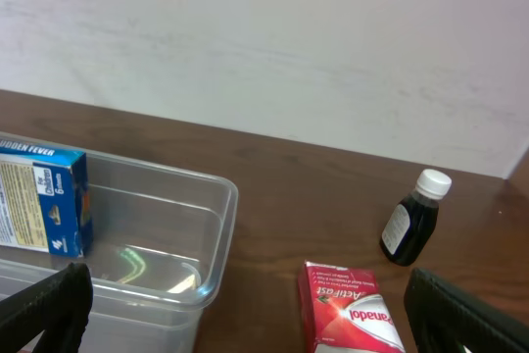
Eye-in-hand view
For the fingertips to be even with the white cap at (434, 181), the arm must advance 8.8 inches.
For the fingertips to be even with the blue box at (14, 196), the arm must advance 5.8 inches.
For the fingertips to be even with the red ActiFast box at (347, 322), the arm must advance 4.2 inches.
Compared with the fingertips, the white cap at (434, 181) sits off to the side by 7.5 inches to the right.
To line up with the red ActiFast box at (347, 322), the gripper must shift right.
The lateral offset of the blue box at (14, 196) from the gripper fingertips is 7.4 inches to the left.
